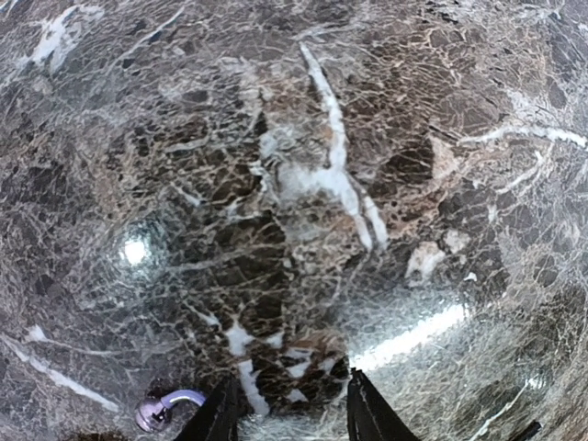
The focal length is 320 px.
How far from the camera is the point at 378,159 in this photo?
0.096 meters

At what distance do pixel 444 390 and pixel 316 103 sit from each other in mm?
118

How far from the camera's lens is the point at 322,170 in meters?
0.095

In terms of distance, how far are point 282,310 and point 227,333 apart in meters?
0.019

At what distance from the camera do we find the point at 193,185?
9.1 cm

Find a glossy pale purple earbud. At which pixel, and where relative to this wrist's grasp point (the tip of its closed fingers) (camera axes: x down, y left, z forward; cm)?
[163, 409], offset (1.3, 4.6, 0.1)

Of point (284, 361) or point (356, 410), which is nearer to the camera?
point (356, 410)

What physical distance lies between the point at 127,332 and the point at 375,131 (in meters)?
0.105

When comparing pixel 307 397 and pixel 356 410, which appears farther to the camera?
pixel 307 397

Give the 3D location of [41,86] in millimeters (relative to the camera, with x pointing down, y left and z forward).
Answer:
(-49, 90, 84)

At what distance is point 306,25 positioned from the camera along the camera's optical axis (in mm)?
92

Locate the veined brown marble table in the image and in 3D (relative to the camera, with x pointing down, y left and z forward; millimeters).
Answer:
(303, 184), at (-11, -5, 95)

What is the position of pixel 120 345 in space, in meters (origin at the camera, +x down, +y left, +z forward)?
(0.042, 0.056, 0.091)

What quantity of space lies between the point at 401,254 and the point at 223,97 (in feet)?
0.248

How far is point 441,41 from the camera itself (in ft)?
0.319

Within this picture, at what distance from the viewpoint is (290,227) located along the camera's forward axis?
0.095 m

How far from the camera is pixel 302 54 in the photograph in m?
0.093

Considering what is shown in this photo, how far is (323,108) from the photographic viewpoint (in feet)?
0.309
